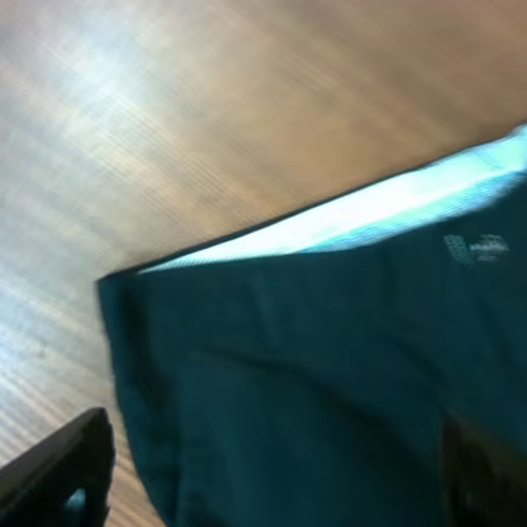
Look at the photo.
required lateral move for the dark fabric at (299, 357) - Right.
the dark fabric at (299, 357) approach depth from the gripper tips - 6 inches.
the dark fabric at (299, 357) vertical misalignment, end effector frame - 4 inches down.
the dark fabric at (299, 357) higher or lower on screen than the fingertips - Higher.
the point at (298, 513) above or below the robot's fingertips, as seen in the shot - Below.
